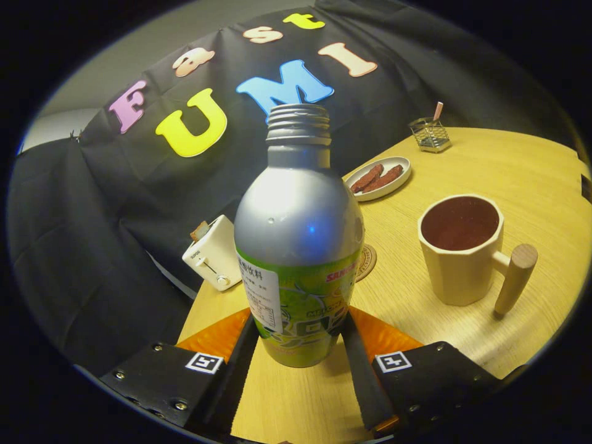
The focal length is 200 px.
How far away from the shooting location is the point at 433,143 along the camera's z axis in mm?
430

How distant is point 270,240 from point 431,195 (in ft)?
1.205

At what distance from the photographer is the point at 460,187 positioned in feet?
0.909

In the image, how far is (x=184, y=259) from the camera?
41.8cm

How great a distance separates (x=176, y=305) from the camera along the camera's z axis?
2.331ft

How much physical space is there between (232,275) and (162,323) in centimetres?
54.5

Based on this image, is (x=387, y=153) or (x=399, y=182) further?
(x=387, y=153)

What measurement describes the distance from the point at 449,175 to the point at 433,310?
334mm

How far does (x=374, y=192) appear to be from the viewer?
0.410m

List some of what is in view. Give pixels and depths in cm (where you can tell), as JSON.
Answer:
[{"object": "wire holder", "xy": [430, 134]}, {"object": "silver bottle", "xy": [298, 222], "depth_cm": 7.3}, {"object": "cream cup", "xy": [459, 256], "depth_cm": 10.1}, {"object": "small white toaster", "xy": [214, 253], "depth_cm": 42.5}, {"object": "wooden table", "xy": [296, 401]}, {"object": "round brown coaster", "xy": [366, 262], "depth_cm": 27.8}]

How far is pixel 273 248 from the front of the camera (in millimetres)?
75

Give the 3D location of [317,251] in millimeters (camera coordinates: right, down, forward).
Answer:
(8, 13, 74)

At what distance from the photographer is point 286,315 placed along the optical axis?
90 mm

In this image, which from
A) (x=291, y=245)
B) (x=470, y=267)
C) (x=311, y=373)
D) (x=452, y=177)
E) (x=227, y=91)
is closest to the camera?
(x=291, y=245)

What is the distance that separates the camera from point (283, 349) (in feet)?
0.355

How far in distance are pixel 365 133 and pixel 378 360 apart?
34.06 inches

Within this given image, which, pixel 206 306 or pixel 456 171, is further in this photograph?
pixel 206 306

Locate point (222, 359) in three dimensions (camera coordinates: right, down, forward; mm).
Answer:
(-33, 69, 65)
